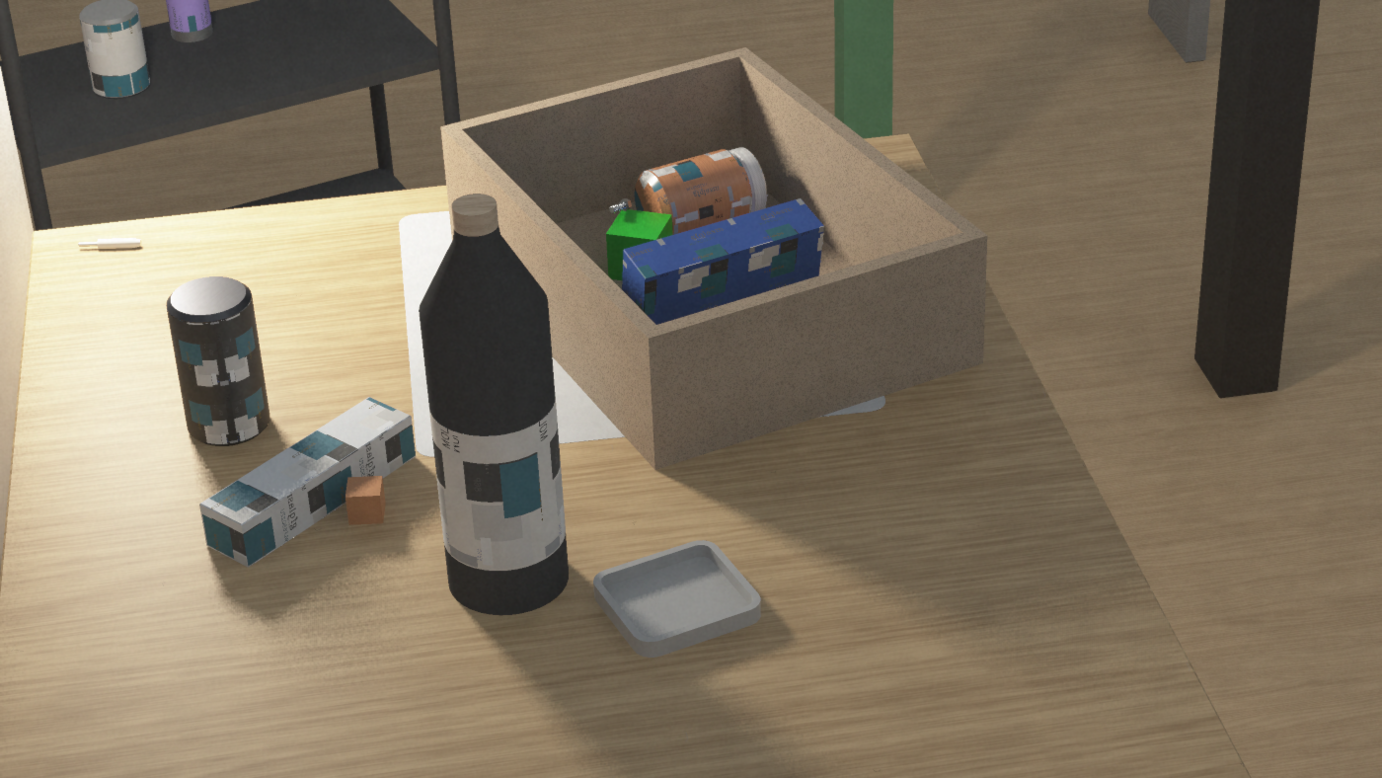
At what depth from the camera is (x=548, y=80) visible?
4.676 m

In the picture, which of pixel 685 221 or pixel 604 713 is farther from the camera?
pixel 685 221

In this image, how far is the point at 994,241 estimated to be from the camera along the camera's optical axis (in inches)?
162.55

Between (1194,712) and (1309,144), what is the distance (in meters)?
2.825

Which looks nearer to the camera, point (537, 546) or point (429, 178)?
point (537, 546)

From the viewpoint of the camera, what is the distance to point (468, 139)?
2182mm

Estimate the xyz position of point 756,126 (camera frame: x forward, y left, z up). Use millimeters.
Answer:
(2309, -59, 237)

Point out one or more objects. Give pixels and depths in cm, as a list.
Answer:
- tray [676, 598]: 182.9 cm
- can [218, 360]: 197.0 cm

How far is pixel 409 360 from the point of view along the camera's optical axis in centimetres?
211.5

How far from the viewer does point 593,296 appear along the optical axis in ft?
6.507

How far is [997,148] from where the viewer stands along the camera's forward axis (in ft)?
14.418

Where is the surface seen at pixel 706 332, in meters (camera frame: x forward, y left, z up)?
(1.927, -0.012, 0.043)

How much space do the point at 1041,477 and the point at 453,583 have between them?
0.457m

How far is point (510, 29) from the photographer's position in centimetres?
486.7

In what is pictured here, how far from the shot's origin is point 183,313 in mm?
1955

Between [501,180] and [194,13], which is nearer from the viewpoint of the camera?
[501,180]

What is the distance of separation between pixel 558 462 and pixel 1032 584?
352 mm

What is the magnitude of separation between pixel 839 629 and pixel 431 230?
0.678 meters
